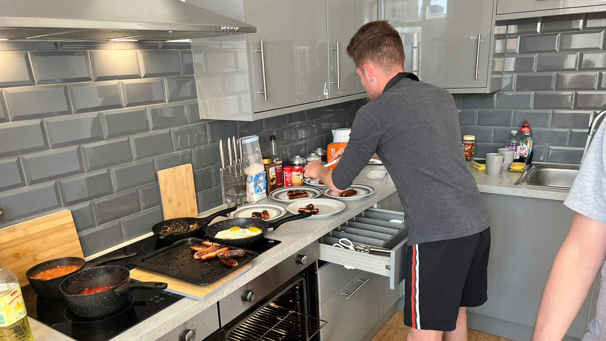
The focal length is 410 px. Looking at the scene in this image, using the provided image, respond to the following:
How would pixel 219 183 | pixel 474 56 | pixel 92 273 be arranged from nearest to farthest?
pixel 92 273 < pixel 219 183 < pixel 474 56

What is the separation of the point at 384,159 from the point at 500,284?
4.27 feet

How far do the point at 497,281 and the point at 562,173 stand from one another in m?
0.78

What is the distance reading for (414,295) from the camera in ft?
5.44

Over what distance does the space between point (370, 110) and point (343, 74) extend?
926 mm

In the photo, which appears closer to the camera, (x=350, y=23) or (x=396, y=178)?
(x=396, y=178)

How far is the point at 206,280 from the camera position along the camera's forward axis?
1268 mm

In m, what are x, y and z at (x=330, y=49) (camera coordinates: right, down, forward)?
(0.15, -0.66, 2.27)

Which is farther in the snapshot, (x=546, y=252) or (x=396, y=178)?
(x=546, y=252)

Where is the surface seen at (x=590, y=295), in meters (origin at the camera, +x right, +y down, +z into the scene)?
(1.46, 0.64, 2.11)

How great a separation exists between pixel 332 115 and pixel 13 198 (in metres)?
1.99

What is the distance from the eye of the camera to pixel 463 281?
1.67 metres

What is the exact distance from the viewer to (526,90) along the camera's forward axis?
2.63 metres

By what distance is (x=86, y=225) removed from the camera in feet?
5.11

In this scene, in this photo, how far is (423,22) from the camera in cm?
257

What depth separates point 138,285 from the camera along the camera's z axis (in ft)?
3.72

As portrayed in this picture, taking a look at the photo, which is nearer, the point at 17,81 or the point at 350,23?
the point at 17,81

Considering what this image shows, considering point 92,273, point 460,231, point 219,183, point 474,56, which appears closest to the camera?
point 92,273

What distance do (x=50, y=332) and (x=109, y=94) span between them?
2.85 ft

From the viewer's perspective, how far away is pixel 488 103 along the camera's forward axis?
9.04ft

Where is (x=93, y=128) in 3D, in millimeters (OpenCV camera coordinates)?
(-779, -155, 1544)

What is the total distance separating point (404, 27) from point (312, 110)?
0.78 metres

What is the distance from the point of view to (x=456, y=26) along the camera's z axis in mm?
2461
